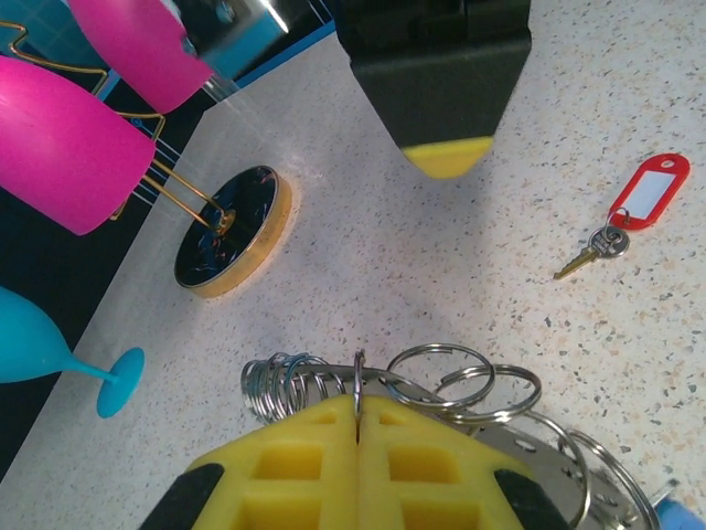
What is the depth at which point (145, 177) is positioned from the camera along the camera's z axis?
34.8cm

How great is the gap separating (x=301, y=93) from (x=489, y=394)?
18.69 inches

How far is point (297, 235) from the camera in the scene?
0.392 metres

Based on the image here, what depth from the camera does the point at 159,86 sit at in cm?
30.6

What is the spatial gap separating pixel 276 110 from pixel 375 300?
39.3 centimetres

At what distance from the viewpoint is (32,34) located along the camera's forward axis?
0.595 meters

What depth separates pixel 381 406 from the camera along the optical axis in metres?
0.084

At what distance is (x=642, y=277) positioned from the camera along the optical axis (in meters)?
0.197

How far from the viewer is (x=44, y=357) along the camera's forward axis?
1.255 feet

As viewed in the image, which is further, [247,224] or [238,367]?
[247,224]

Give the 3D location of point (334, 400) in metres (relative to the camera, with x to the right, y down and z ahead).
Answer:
(-0.004, 0.027, 0.087)

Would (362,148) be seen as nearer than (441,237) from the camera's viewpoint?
No

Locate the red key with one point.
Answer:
(651, 200)

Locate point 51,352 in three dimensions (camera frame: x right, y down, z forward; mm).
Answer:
(-275, 80, 387)

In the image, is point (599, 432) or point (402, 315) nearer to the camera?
point (599, 432)

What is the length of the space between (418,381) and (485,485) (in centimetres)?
18.5

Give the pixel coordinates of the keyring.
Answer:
(276,387)

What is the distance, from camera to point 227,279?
403mm
